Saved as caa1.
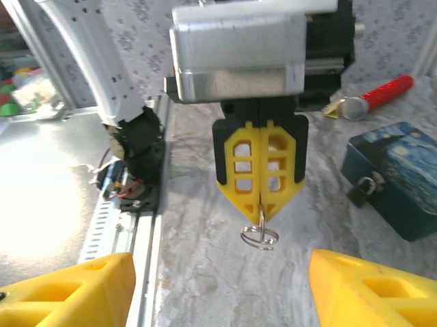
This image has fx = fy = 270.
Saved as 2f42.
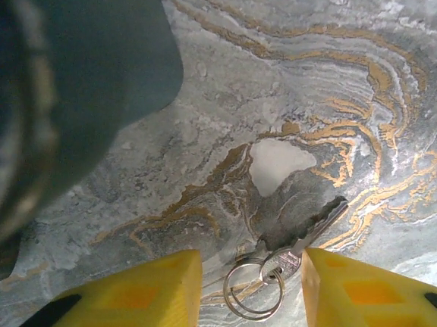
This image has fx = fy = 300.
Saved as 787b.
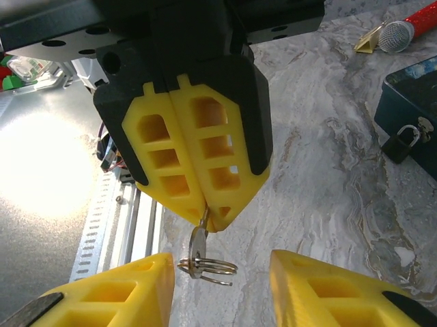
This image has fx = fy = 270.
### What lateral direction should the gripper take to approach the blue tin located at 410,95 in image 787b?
Right

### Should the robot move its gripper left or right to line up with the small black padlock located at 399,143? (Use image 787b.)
Right

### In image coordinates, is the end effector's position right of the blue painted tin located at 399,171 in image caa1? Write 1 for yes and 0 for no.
0

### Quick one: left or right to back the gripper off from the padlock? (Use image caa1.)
Left

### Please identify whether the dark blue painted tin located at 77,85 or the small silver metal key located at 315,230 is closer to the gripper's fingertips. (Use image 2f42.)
The small silver metal key

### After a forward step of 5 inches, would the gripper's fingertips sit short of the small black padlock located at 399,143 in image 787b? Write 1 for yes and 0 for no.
1

